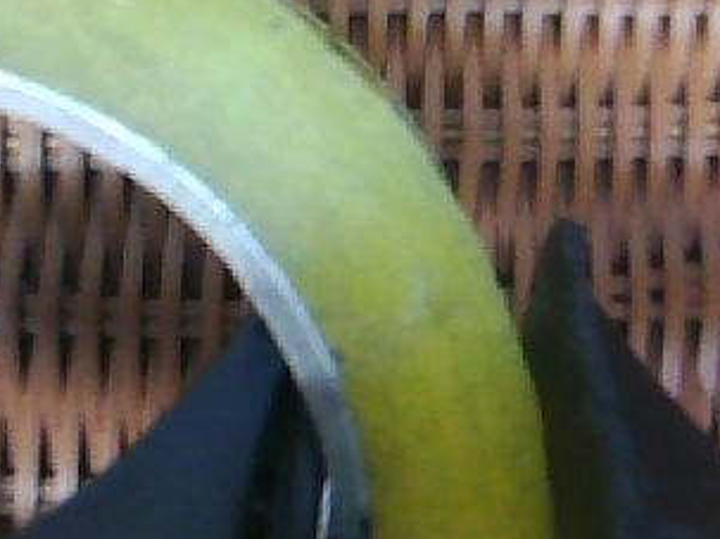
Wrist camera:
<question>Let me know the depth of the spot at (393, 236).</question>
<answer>98 millimeters</answer>
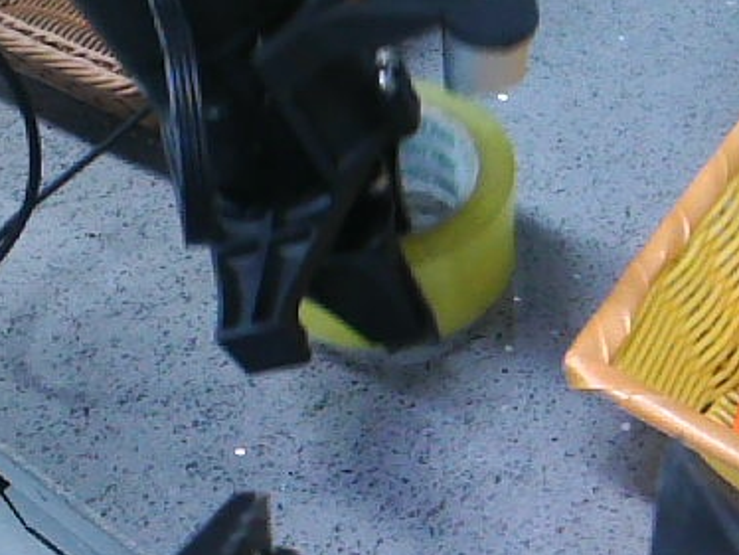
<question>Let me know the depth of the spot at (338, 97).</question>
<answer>281 millimeters</answer>
